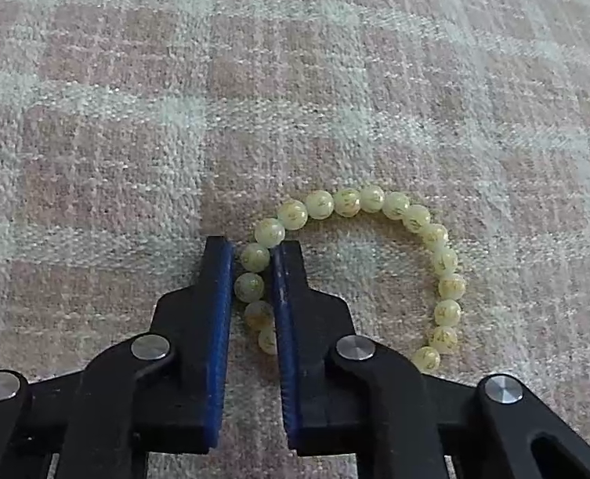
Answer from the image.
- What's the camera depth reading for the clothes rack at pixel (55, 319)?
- no clothes rack in view
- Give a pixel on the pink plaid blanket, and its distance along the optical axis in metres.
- (91, 30), 0.122 m
